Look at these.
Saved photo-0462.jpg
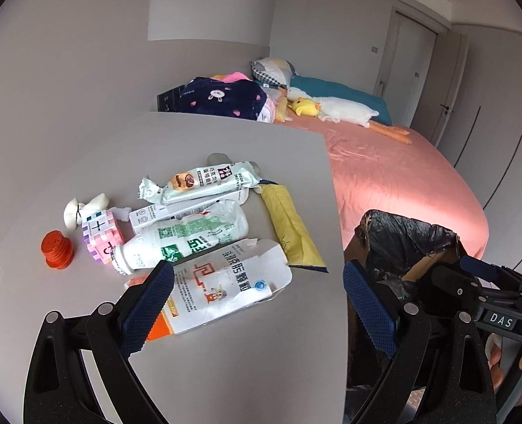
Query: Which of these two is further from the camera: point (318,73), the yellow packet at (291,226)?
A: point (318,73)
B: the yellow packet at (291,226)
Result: A: point (318,73)
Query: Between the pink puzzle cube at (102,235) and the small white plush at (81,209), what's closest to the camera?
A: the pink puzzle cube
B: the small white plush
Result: A: the pink puzzle cube
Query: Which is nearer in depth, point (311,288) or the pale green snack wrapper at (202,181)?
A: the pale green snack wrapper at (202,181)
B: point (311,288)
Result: B: point (311,288)
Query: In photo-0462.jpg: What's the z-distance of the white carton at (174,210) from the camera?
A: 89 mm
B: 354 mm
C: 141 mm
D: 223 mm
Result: D: 223 mm
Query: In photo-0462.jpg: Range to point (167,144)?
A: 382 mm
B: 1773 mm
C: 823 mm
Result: A: 382 mm
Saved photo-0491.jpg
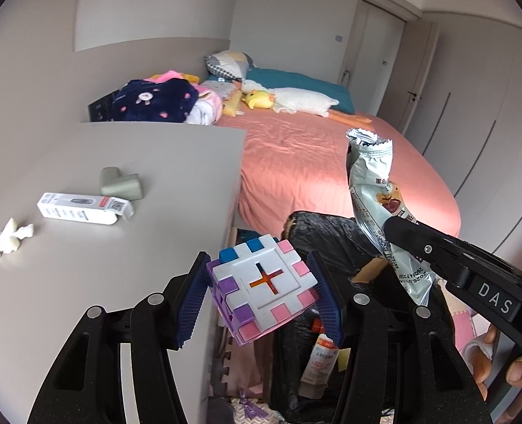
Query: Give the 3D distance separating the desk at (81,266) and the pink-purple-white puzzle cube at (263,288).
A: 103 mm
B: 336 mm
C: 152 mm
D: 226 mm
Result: D: 226 mm
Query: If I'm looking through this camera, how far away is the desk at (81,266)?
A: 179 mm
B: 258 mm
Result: A: 179 mm
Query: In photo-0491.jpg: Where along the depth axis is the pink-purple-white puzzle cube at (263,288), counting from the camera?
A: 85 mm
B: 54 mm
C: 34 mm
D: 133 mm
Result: A: 85 mm
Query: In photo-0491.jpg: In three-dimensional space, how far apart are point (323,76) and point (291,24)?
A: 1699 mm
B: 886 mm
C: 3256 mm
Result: B: 886 mm
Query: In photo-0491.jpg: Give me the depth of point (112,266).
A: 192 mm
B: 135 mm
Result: A: 192 mm
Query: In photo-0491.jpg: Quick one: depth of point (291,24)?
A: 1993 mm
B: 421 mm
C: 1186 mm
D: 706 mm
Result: A: 1993 mm
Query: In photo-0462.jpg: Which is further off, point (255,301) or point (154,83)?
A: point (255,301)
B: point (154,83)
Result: B: point (154,83)
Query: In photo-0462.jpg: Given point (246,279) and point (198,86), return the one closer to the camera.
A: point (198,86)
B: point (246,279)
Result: B: point (246,279)
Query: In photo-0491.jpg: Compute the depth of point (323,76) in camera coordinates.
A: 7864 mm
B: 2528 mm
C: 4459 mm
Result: B: 2528 mm
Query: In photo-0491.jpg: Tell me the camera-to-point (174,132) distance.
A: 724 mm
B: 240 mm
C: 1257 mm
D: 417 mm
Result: D: 417 mm
